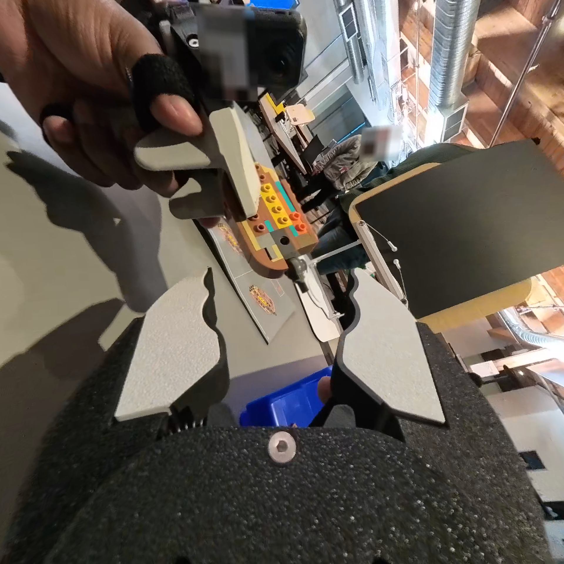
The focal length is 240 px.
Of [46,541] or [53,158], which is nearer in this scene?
[46,541]

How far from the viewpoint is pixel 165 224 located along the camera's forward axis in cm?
24.9

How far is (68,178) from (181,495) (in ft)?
0.77

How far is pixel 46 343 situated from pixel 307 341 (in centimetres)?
33.5

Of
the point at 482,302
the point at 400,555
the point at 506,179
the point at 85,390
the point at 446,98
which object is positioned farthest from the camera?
the point at 446,98

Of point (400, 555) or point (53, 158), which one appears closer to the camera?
point (400, 555)

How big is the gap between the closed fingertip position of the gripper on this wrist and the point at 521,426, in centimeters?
742.4

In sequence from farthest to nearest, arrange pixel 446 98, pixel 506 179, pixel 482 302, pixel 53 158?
pixel 446 98 > pixel 506 179 > pixel 482 302 > pixel 53 158

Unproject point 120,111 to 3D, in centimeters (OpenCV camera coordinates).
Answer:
(-10.2, -10.8, 15.0)

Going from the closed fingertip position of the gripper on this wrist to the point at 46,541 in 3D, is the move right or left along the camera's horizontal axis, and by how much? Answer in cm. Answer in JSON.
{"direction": "left", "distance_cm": 4.0}

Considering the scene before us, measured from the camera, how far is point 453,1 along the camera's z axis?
2.29 m

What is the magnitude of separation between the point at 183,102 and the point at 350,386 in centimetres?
14.9

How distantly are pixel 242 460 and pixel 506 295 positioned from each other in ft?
1.91

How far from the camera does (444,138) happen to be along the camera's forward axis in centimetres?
385.8

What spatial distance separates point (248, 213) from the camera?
0.13 meters

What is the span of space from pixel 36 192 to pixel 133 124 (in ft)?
0.27

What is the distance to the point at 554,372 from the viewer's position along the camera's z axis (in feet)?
13.19

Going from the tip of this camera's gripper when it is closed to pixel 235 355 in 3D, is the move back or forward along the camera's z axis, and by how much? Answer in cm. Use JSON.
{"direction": "forward", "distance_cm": 10.4}

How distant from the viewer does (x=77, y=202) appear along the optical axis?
0.18m

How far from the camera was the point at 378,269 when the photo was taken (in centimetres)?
51.2

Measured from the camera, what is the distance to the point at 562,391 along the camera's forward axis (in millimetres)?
4374

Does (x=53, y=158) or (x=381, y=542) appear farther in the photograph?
(x=53, y=158)

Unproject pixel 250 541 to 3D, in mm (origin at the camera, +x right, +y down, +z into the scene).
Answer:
(-5, 42, 38)

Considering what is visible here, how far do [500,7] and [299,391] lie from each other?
490.4 cm

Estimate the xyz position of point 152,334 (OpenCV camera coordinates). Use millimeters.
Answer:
(-44, 18, 81)

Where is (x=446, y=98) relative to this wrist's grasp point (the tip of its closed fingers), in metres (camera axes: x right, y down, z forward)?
(2.296, -2.545, 3.155)

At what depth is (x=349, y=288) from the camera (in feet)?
0.40
